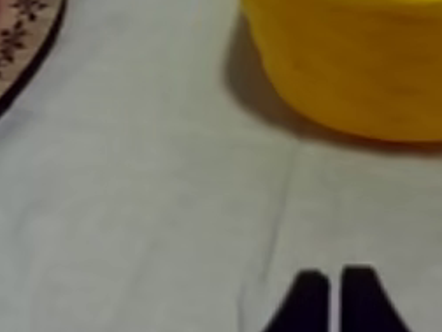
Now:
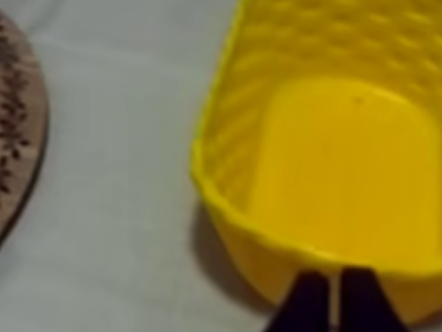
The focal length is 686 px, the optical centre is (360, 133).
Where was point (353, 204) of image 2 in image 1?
hidden
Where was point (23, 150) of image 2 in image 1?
[40, 12]
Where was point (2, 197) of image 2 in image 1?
[16, 53]
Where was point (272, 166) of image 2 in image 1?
hidden
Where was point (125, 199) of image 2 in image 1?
[150, 48]
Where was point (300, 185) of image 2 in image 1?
hidden
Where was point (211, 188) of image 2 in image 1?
out of view
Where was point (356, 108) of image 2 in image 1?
out of view
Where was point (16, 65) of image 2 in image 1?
out of view
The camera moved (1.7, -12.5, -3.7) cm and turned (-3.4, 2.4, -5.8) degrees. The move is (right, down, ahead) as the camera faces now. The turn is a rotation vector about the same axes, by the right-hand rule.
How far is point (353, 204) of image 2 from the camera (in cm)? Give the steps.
Same point in image 1: hidden, so can't triangulate
Depth by eye ≈ 44.1 cm
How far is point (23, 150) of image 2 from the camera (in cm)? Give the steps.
Same point in image 1: (40, 12)
Lens distortion: too large to triangulate
Depth by eye ≈ 39.8 cm
